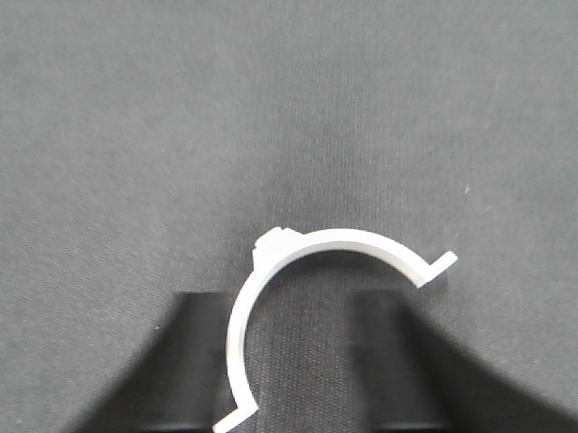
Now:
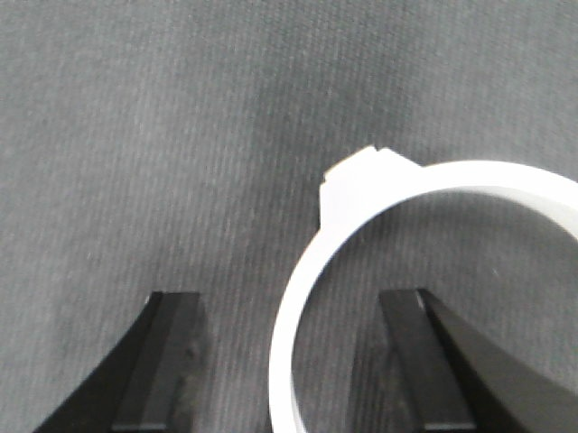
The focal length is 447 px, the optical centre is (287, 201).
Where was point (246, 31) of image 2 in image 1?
[211, 175]
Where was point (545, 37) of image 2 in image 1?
[369, 167]
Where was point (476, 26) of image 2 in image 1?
[333, 164]
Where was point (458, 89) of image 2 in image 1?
[327, 196]
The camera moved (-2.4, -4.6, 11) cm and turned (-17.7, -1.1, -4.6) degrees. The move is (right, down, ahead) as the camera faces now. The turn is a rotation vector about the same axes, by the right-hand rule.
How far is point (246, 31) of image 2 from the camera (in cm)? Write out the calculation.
Match in image 1: (211, 175)
Lens distortion: small
Without the rotation = (211, 175) rotated by (17.7, 1.1, 4.6) degrees = (223, 23)
Parallax in x = 223 - 246 = -23 px
Pixels from centre = 223 - 287 = -64 px
Depth = (focal length * move right - pixels from centre * move ahead) / parallax = (447 * (-2.4) - (-64) * 11) / (-23) = (-1072.8 - (-704)) / (-23) = -368.8 / (-23) = 16.0 cm
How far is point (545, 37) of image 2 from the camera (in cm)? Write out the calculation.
Match in image 1: (369, 167)
Lens distortion: small
Without the rotation = (369, 167) rotated by (17.7, 1.1, 4.6) degrees = (393, 28)
Parallax in x = 393 - 545 = -152 px
Pixels from centre = 393 - 287 = 106 px
Depth = (focal length * move right - pixels from centre * move ahead) / parallax = (447 * (-2.4) - 106 * 11) / (-152) = (-1072.8 - 1166) / (-152) = -2238.8 / (-152) = 14.7 cm
